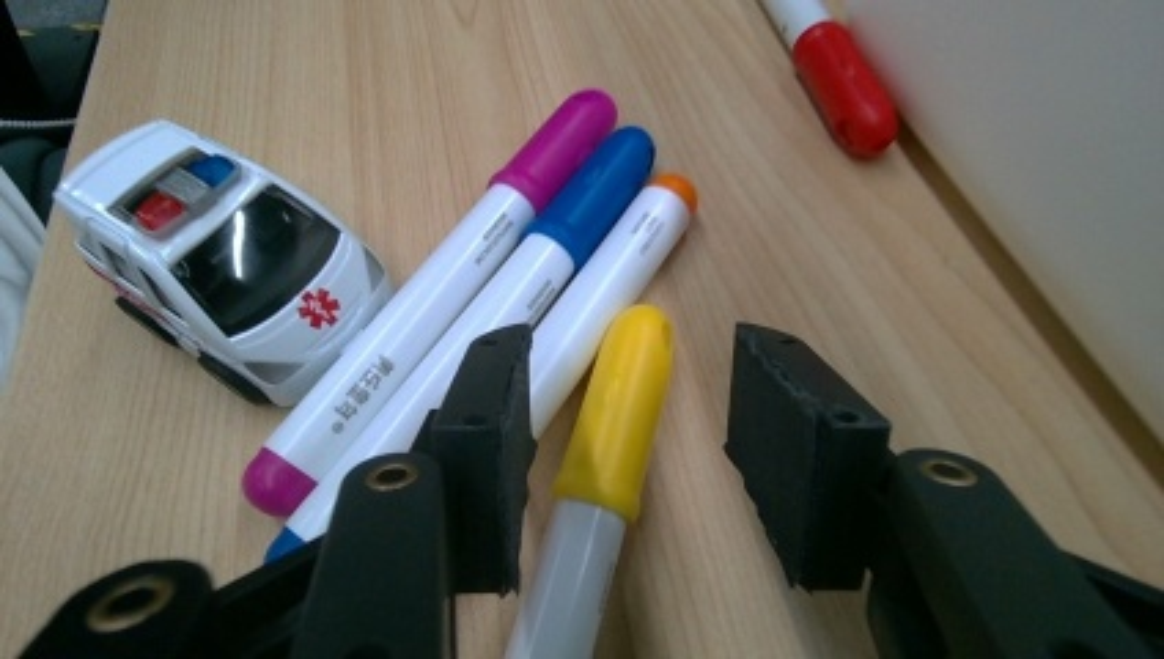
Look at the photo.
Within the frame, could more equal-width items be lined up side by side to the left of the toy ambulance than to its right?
no
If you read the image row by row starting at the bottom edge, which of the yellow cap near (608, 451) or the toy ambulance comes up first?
the yellow cap
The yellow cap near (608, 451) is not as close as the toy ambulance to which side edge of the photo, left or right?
left
